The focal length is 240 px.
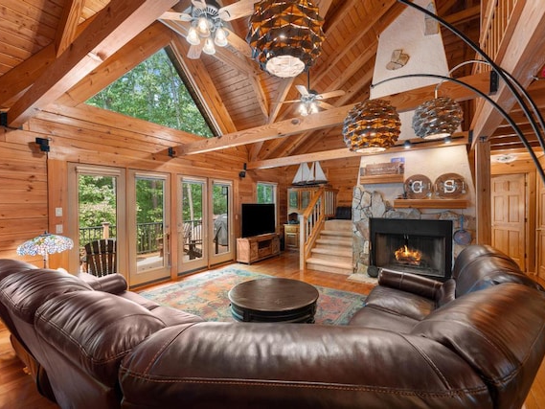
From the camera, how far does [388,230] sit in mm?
4660

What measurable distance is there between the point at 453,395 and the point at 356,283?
4.24 m

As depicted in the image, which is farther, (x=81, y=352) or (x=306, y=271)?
(x=306, y=271)

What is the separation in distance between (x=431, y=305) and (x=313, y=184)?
526cm

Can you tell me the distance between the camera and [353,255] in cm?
505

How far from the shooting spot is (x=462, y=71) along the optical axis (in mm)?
5701

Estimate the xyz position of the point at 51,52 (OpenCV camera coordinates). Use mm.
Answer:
(-2777, -1916, 3105)

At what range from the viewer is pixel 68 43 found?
3.02 meters

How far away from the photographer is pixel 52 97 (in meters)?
2.46

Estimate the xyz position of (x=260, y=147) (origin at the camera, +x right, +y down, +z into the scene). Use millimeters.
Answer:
(-316, -1485, 6374)

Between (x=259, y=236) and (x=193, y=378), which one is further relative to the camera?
(x=259, y=236)

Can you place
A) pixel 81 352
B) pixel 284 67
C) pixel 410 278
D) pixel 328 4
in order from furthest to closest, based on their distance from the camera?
pixel 328 4, pixel 410 278, pixel 284 67, pixel 81 352

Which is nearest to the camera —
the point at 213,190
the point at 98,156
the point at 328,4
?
the point at 328,4

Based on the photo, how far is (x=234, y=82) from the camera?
17.3 feet

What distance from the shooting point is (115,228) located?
160 inches

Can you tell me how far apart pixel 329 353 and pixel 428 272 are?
466cm

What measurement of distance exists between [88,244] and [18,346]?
183 cm

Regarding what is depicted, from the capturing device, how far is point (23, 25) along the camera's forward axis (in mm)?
2815

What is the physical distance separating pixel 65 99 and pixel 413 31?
5763mm

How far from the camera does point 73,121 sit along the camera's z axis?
3.65m

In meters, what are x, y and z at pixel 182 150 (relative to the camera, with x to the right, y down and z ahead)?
(-1.74, -1.04, 4.75)

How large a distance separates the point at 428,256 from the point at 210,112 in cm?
533

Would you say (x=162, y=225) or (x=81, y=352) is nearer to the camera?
(x=81, y=352)
